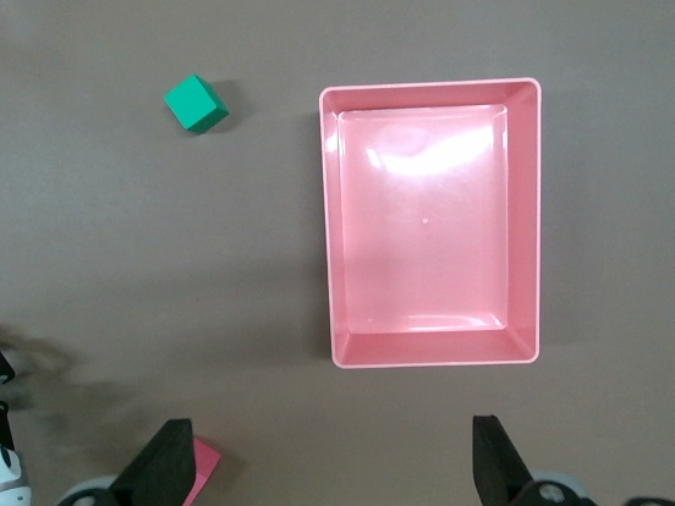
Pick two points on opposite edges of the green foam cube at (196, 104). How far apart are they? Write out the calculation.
Real size ~ 5.7 cm
Opposite edges: (177, 119), (214, 91)
Size in pixels = sqrt((214 - 177)**2 + (119 - 91)**2) = 46 px
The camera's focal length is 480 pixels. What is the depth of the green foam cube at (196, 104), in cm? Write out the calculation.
Distance from the camera = focal length * real size / size in pixels = 480 * 5.7 / 46 = 59.5 cm
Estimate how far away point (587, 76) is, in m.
0.59
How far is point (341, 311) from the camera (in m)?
0.61
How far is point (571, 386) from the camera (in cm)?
65.4
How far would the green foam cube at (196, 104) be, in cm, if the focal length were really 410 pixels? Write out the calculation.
Distance from the camera = focal length * real size / size in pixels = 410 * 5.7 / 46 = 50.8 cm
